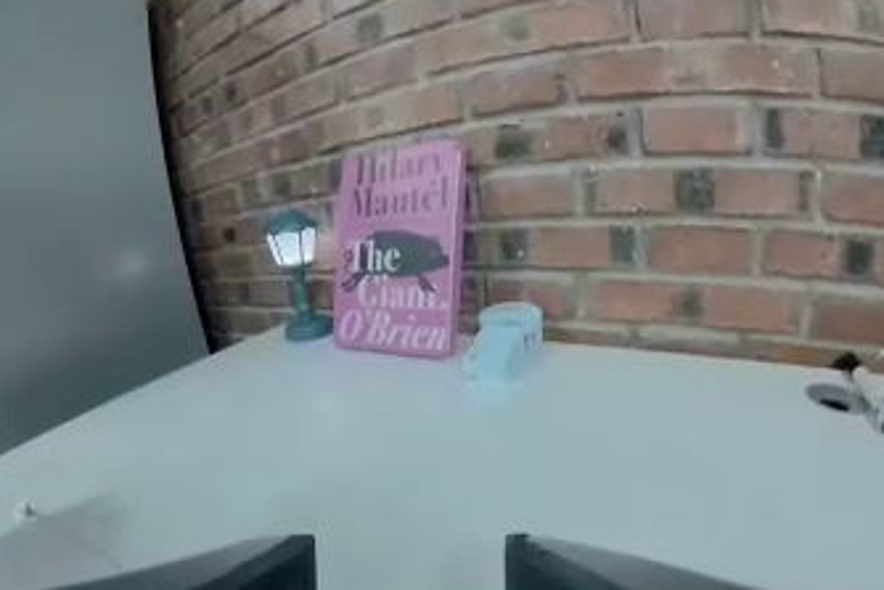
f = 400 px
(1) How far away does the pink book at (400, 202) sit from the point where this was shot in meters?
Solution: 0.442 m
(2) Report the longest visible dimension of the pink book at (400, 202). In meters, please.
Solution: 0.238 m
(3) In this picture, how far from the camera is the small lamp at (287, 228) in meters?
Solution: 0.509 m
